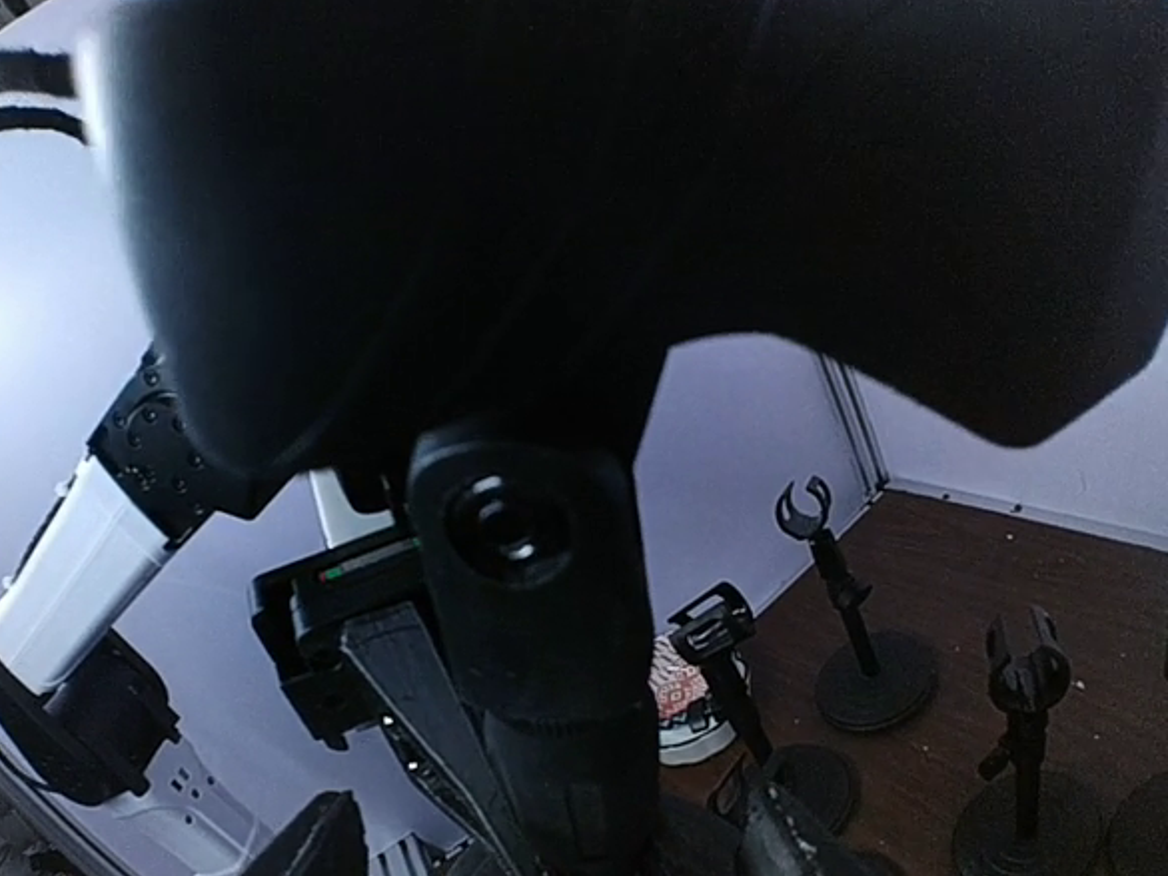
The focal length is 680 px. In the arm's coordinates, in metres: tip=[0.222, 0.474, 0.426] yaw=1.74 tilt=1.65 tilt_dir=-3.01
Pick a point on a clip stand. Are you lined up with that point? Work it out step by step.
Clip stand: at (1029, 837)
Spot straight below the gripper: (550, 826)
Error right in the picture ~ 0.161 m
Error up in the picture ~ 0.156 m
Picture right, in the arm's axes = (cos(yaw), sin(yaw)) = (cos(1.74), sin(1.74)) = (-0.168, 0.986)
Picture up, in the arm's axes = (-sin(yaw), cos(yaw)) = (-0.986, -0.168)
Move = error right * picture right + error up * picture up = 0.161 * (-0.168, 0.986) + 0.156 * (-0.986, -0.168) = (-0.181, 0.133) m
New position = tip + move = (0.222, 0.474) + (-0.181, 0.133) = (0.041, 0.607) m
Distance to move = sqrt((-0.181)**2 + 0.133**2) = 0.225 m
Lined up (within 0.02 m)? 0.225 >= 0.02, so no
